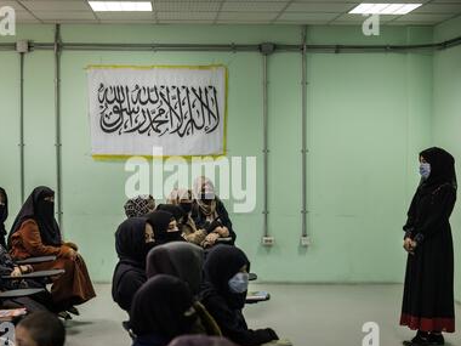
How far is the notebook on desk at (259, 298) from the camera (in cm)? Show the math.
Opposite edges: (245, 298), (270, 296)
Actual size: about 17.0 cm
Size in the image = sqrt((270 - 245)^2 + (298 - 296)^2) = 25 px
Focal length: about 660 px
Depth = focal length * actual size / size in the image = 660 * 17.0 / 25 = 448.8 cm
